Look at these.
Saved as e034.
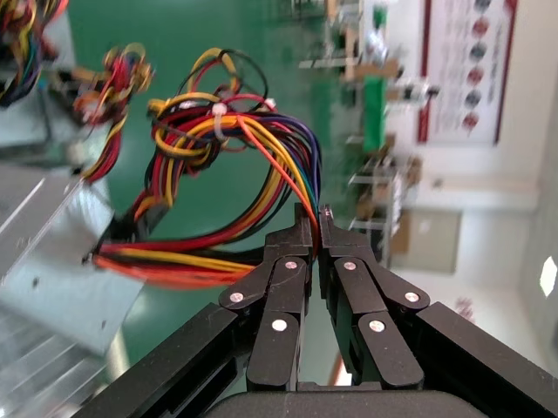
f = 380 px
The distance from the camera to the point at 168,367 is 7.8 centimetres.
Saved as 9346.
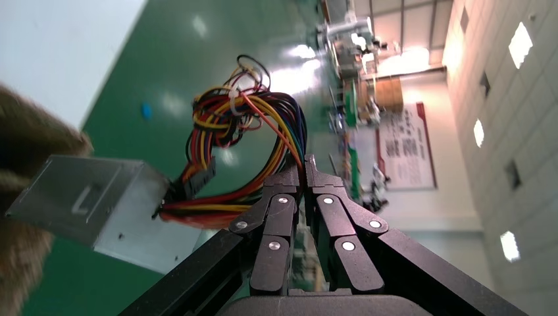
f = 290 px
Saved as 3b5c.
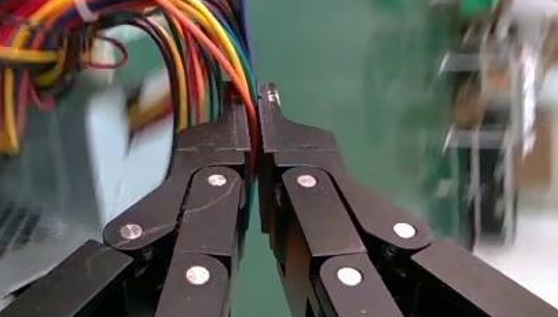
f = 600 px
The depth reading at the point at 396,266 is 10.3 centimetres.
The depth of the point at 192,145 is 13.0 centimetres.
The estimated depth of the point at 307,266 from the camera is 10.1 centimetres.
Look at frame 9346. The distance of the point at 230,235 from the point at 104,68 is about 79.3 centimetres.
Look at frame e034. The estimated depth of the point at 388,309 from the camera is 10.1 centimetres.
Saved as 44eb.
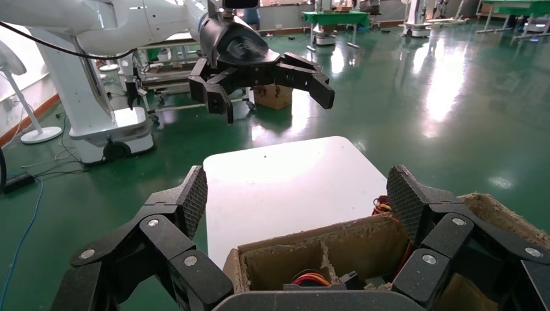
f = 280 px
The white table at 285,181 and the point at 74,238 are 137.1 centimetres apart.
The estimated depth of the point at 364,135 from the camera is 240.1 centimetres.
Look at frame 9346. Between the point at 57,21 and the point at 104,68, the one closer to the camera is the point at 57,21.
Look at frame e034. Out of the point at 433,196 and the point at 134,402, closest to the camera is the point at 134,402.
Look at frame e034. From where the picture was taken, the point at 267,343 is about 8.4 centimetres away.
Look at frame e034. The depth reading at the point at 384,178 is 408.1 centimetres.
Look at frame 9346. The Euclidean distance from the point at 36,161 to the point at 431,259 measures 48.1 centimetres.
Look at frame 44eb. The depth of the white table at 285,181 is 91.7 centimetres.
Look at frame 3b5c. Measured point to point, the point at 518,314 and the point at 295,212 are 3.8 centimetres apart.
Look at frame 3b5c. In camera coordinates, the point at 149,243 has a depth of 9.9 centimetres.
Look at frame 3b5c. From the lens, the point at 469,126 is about 401.0 centimetres away.
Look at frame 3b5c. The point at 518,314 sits 8.8 centimetres from the camera.
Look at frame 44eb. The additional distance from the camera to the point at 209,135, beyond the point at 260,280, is 213.2 centimetres.
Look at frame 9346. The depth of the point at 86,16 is 67.7 centimetres.
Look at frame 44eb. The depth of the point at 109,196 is 184.8 centimetres.
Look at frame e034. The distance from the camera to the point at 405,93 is 426.9 centimetres.
